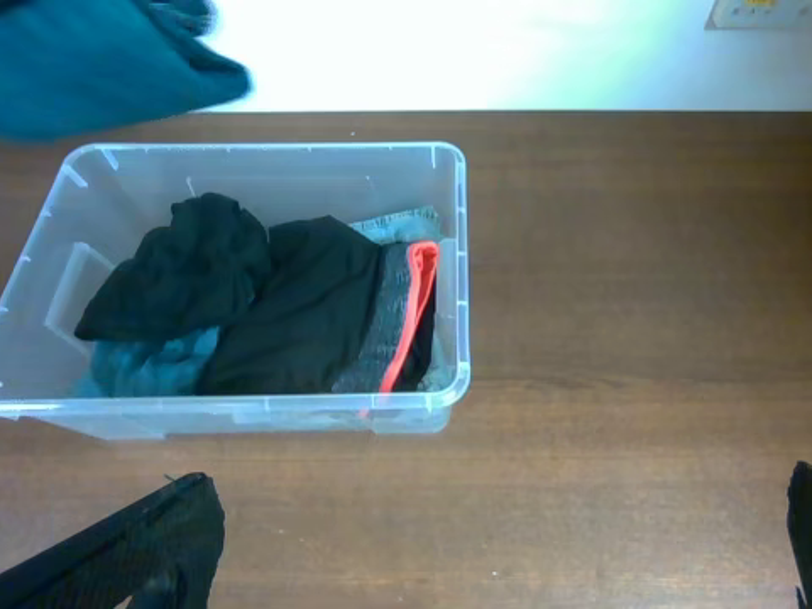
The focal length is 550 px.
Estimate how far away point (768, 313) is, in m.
0.628
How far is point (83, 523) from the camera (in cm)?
49.0
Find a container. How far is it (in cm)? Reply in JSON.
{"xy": [354, 183], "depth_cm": 58.3}
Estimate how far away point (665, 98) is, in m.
0.784
